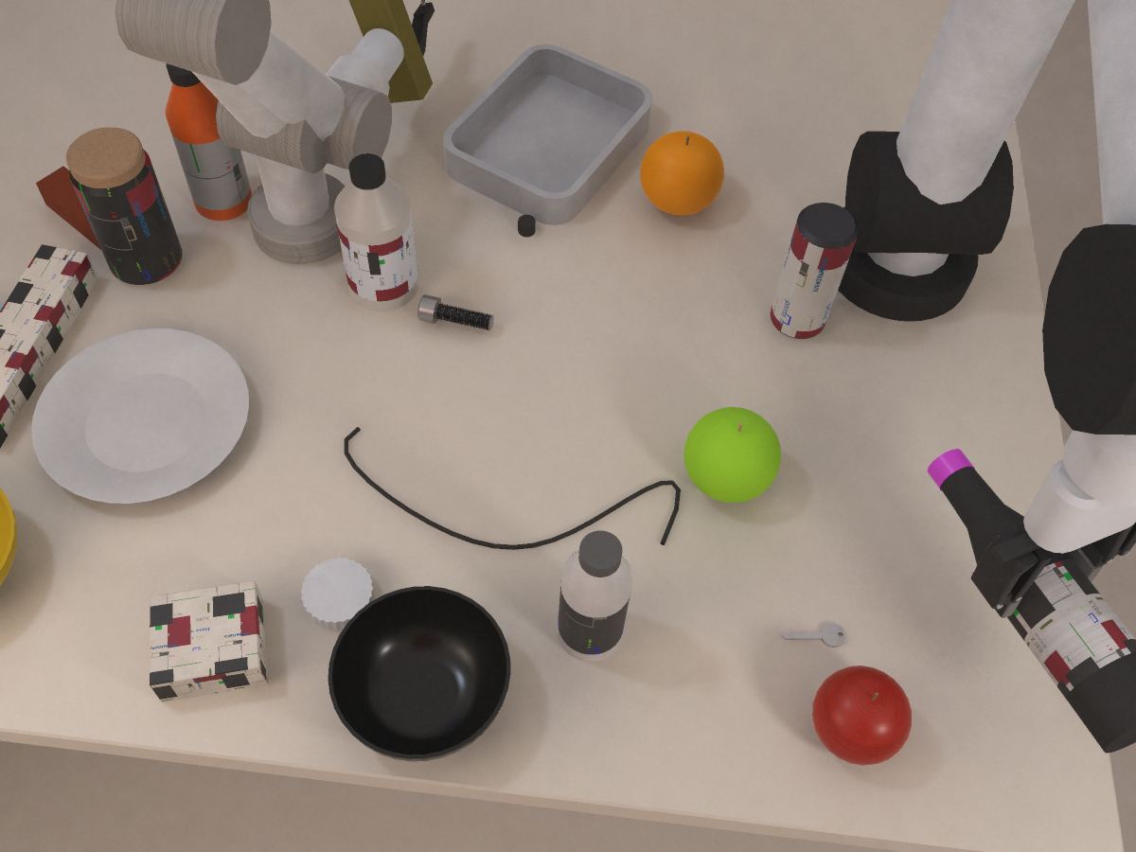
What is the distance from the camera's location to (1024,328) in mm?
1114

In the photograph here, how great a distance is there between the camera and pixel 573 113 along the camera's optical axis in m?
1.248

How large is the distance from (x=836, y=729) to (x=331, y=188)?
2.240 feet

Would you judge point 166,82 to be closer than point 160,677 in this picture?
No

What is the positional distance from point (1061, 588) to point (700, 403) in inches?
14.32

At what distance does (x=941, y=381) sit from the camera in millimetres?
1075

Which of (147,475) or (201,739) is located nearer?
(201,739)

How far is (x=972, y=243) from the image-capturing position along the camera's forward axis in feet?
3.425

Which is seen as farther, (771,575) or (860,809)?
(771,575)

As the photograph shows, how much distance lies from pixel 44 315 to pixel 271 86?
304 mm

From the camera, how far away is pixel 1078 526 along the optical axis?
0.709 meters

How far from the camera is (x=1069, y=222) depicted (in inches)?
89.97

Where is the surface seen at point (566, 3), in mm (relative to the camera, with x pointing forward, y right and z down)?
(1354, -2, -492)

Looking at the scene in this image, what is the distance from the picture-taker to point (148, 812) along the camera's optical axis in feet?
5.257

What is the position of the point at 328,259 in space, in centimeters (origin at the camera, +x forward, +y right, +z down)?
(112.6, -23.2, -16.1)

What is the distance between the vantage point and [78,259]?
1067 millimetres

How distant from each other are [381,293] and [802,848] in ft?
3.339
